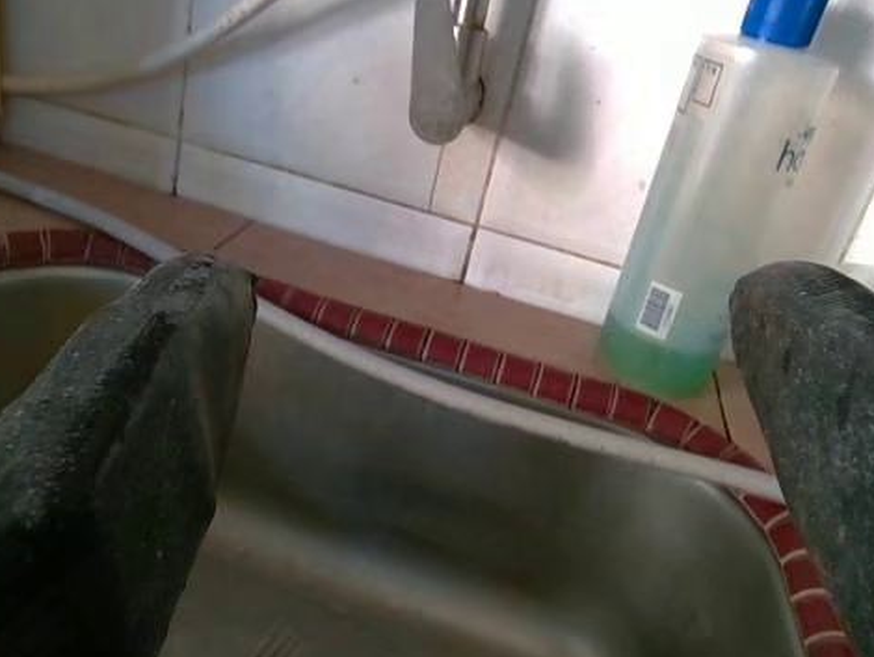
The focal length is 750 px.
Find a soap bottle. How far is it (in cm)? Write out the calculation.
Pixel: (754, 92)
Endpoints: (662, 149), (789, 198)
Size in pixels = √((789 − 662)² + (198 − 149)²) = 136 px
Actual size ≈ 6.2 cm
Distance from the camera = focal length × actual size ÷ size in pixels = 750 × 6.2 ÷ 136 = 34.2 cm
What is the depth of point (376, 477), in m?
0.399
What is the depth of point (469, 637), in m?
0.399
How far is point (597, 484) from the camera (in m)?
0.363
